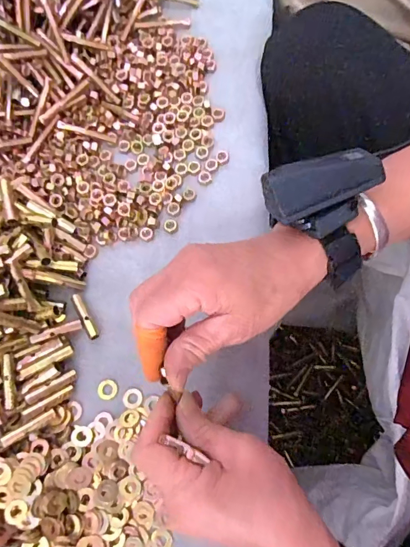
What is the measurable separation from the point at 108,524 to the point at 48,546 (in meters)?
0.044

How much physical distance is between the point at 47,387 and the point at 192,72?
0.326 meters

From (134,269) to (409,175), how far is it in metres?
0.231

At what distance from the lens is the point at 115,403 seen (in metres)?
0.350

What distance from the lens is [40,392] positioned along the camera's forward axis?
1.121ft

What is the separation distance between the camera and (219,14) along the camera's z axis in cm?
46.8

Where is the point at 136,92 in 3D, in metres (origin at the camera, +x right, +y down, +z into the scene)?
(-0.067, -0.174, 0.441)

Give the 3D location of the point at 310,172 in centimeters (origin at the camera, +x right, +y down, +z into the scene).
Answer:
(6.4, -6.1, 26.8)

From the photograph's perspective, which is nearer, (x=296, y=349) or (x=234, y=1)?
(x=234, y=1)

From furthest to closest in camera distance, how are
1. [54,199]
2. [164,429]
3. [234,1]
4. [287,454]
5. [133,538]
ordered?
1. [287,454]
2. [234,1]
3. [54,199]
4. [133,538]
5. [164,429]

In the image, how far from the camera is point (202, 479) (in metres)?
0.246

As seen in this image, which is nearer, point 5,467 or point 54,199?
point 5,467

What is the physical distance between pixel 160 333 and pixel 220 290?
51 millimetres

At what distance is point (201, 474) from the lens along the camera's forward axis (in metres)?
0.249

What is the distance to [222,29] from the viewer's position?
0.463 meters

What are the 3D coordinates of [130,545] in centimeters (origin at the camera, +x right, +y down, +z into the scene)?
(-5.7, 20.5, 30.8)

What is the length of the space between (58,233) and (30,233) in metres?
0.024

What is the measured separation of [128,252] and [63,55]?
197 mm

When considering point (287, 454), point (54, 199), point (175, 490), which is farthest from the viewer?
point (287, 454)

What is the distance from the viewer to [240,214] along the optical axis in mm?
398

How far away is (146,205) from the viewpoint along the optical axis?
40.2 centimetres

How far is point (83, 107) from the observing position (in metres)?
0.434

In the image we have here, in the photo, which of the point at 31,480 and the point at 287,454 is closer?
the point at 31,480
